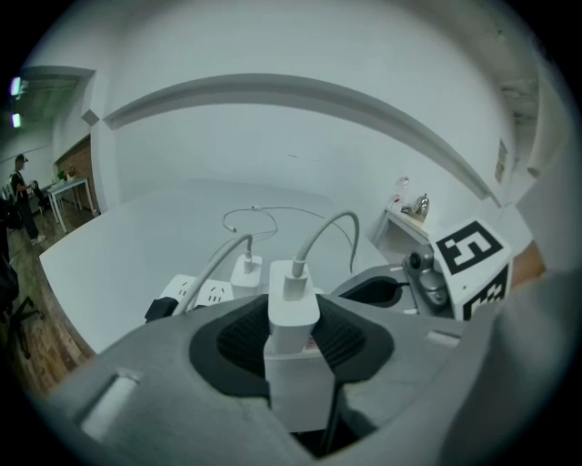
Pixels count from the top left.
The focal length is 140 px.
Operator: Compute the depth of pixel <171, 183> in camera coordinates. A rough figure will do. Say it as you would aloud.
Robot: One thousand sixteen millimetres.
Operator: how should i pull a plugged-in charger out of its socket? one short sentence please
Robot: grip the charger's body firmly and pull it straight out, without tugging on the cable.
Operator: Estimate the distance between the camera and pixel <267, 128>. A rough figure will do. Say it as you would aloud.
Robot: Eight hundred thirty-three millimetres.
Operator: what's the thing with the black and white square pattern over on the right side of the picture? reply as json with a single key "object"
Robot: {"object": "white block with black and white fiducial markers on it"}
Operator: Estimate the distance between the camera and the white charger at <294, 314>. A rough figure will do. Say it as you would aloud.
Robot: Eighty-three millimetres.
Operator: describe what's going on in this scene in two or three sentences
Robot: a gripper with dark ridged pads is holding a white charger with a cable plugged into it, above a white table. there's a white power strip and another plugged-in charger on the table. the room has white walls and a wooden floor, and a person is standing off in the background.
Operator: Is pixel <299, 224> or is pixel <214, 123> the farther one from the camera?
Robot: Pixel <214, 123>.
